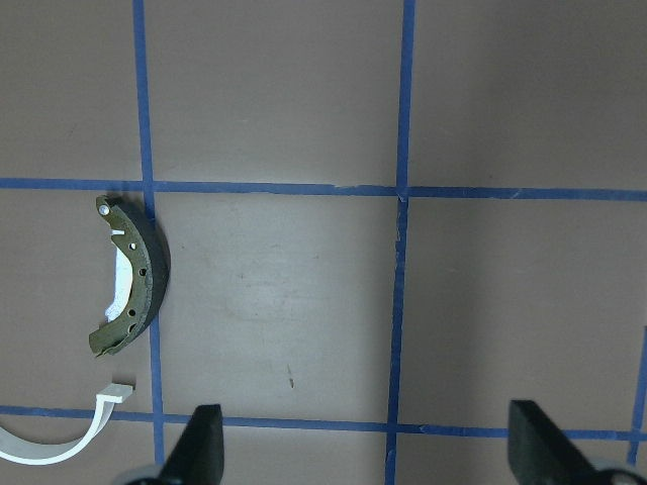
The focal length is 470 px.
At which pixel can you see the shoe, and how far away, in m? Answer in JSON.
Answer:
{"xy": [137, 278], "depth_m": 0.441}

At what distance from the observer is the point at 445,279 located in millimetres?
446

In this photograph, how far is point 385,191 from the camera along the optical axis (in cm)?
43.5

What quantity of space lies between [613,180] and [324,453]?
383 mm

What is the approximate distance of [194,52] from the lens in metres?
0.422

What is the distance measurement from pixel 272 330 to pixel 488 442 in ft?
0.803

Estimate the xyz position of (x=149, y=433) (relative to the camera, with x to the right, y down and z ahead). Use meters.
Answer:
(-0.185, 0.198, 0.488)

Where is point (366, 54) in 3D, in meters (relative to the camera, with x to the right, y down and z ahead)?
(0.036, -0.169, 0.415)

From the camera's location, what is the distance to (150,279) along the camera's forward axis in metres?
0.432

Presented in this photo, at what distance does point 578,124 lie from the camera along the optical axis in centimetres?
41.6

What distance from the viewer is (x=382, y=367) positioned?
46.4cm

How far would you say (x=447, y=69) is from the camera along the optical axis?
0.414 m

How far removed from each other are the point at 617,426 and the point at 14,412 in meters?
0.618

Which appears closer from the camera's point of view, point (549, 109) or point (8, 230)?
point (549, 109)

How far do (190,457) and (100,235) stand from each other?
393 millimetres

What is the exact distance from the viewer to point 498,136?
1.383ft

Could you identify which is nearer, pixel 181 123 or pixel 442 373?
pixel 181 123
